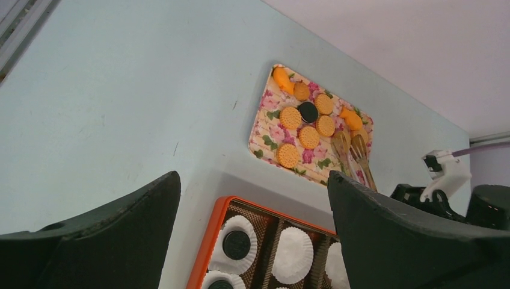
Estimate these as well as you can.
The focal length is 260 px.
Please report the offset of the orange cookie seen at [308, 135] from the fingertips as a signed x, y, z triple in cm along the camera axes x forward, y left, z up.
38.9, -11.0, 3.9
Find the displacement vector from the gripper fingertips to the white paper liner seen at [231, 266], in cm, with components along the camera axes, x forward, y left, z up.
26.8, 3.9, -17.8
